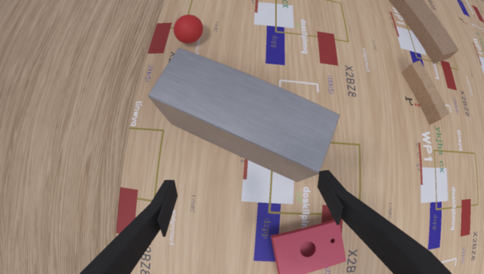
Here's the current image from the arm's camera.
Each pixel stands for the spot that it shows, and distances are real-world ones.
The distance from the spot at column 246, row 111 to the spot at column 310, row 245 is 0.14 m.
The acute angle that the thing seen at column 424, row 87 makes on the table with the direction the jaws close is 71 degrees.
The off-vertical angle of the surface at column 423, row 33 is 0 degrees.
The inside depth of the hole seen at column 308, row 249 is 0.01 m.
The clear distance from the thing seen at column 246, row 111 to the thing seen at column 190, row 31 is 0.05 m.
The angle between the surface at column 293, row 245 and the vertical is 90 degrees.
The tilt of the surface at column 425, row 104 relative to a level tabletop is 90 degrees.
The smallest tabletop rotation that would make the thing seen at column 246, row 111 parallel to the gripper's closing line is 28 degrees.
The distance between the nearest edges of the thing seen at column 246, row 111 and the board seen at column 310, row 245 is 0.04 m.
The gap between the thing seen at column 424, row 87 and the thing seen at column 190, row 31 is 0.25 m.
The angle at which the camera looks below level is 75 degrees.
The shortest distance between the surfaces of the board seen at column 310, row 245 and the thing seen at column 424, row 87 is 0.17 m.
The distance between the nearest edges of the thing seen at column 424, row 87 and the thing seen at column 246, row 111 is 0.15 m.
